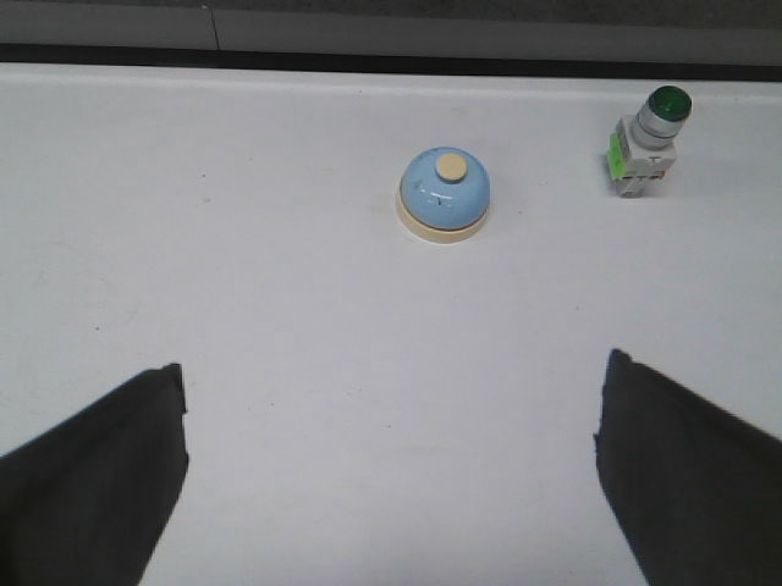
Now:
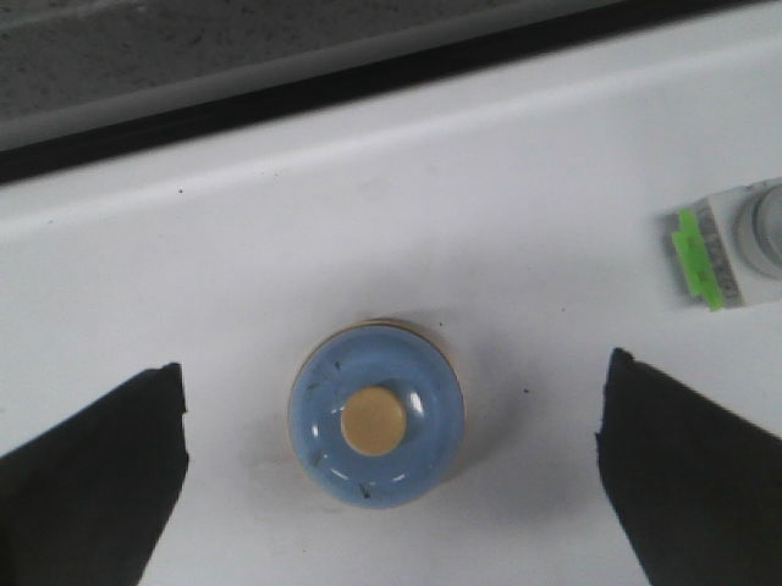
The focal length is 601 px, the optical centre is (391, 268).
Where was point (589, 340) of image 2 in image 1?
[557, 191]
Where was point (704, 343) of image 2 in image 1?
[616, 204]
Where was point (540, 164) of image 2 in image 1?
[542, 114]
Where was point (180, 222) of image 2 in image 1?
[358, 102]
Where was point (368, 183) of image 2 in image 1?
[454, 105]
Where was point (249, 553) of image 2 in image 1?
[366, 246]
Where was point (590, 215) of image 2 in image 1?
[565, 140]
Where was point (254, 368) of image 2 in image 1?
[383, 169]
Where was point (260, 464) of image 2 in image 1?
[379, 210]
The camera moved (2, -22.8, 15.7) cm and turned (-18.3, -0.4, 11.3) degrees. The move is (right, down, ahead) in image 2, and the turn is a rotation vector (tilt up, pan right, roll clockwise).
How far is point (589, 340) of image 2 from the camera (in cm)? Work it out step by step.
In image 1: (557, 191)
Lens distortion: small
Corrected for the turn = (557, 191) rotated by (18.3, 0.4, -11.3) degrees = (539, -56)
Parallax in y = -56 - 340 = -396 px
Pixels from centre = -56 - 268 = -324 px
Depth = (focal length * move down - pixels from centre * move ahead) / parallax = (601 * (-22.8) - (-324) * 15.7) / (-396) = (-13702.8 - (-5086.8)) / (-396) = -8616 / (-396) = 21.8 cm
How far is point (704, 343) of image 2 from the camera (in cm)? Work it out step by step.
In image 1: (616, 204)
Lens distortion: small
Corrected for the turn = (616, 204) rotated by (18.3, 0.4, -11.3) degrees = (606, -54)
Parallax in y = -54 - 343 = -397 px
Pixels from centre = -54 - 268 = -322 px
Depth = (focal length * move down - pixels from centre * move ahead) / parallax = (601 * (-22.8) - (-322) * 15.7) / (-397) = (-13702.8 - (-5055.4)) / (-397) = -8647.4 / (-397) = 21.8 cm
